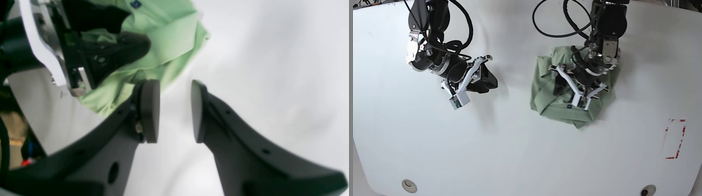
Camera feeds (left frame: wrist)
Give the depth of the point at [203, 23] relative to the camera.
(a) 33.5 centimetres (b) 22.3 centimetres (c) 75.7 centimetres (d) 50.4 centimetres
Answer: b
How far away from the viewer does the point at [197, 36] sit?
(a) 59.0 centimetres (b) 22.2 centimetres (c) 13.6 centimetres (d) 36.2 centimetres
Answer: b
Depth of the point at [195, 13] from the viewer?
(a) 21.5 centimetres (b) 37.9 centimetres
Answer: a
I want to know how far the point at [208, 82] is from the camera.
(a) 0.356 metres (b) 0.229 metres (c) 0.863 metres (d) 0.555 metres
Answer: b
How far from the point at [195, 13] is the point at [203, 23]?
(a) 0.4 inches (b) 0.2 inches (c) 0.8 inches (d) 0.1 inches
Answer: c
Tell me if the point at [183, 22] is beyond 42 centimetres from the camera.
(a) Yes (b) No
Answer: b
